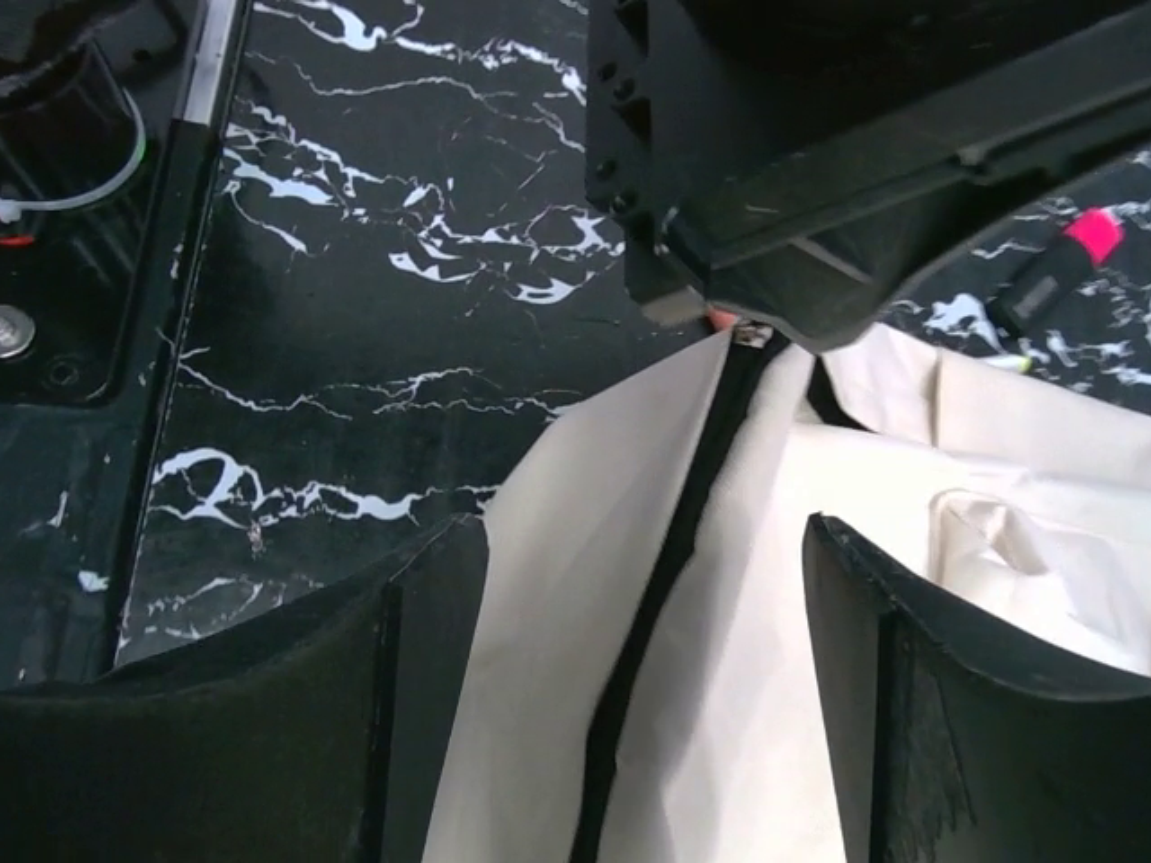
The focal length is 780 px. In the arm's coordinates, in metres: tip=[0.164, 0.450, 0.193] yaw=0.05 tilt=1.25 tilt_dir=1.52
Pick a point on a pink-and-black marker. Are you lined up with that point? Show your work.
Pink-and-black marker: at (1069, 261)
Spot straight below the gripper: (527, 635)
Offset right in the image ~ 0.281 m
Offset up in the image ~ 0.205 m
Image right, in the arm's axes = (cos(yaw), sin(yaw)) = (cos(0.05), sin(0.05)) = (0.999, 0.050)
Image up, in the arm's axes = (-sin(yaw), cos(yaw)) = (-0.050, 0.999)
Move = offset right * image right + offset up * image up = 0.281 * (0.999, 0.050) + 0.205 * (-0.050, 0.999) = (0.270, 0.219) m
Target = tip + move = (0.164, 0.450) + (0.270, 0.219) = (0.434, 0.669) m
Length of the move = sqrt(0.270**2 + 0.219**2) = 0.348 m
Lined up (within 0.02 m)? 0.348 >= 0.02, so no
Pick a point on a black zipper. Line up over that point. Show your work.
Black zipper: at (740, 367)
Spot straight below the gripper: (527, 635)
Offset right in the image ~ 0.032 m
Offset up in the image ~ 0.049 m
Image right, in the arm's axes = (cos(yaw), sin(yaw)) = (cos(0.05), sin(0.05)) = (0.999, 0.050)
Image up, in the arm's axes = (-sin(yaw), cos(yaw)) = (-0.050, 0.999)
Move = offset right * image right + offset up * image up = 0.032 * (0.999, 0.050) + 0.049 * (-0.050, 0.999) = (0.030, 0.051) m
Target = tip + move = (0.164, 0.450) + (0.030, 0.051) = (0.194, 0.501) m
Length of the move = sqrt(0.030**2 + 0.051**2) = 0.059 m
Already lined up (within 0.02 m)? 0.059 >= 0.02, so no
